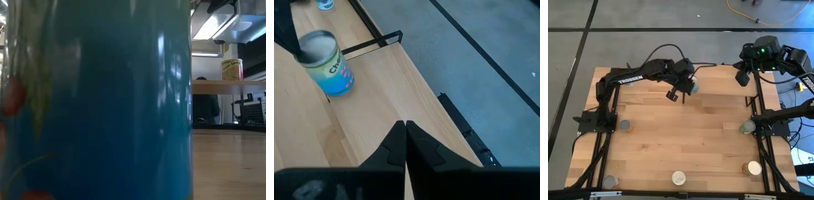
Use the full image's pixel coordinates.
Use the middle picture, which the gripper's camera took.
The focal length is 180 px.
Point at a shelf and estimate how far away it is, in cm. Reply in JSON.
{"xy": [374, 105], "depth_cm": 34.8}
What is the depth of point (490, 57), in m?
1.71
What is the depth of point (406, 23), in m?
1.80
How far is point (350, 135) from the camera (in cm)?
32.1
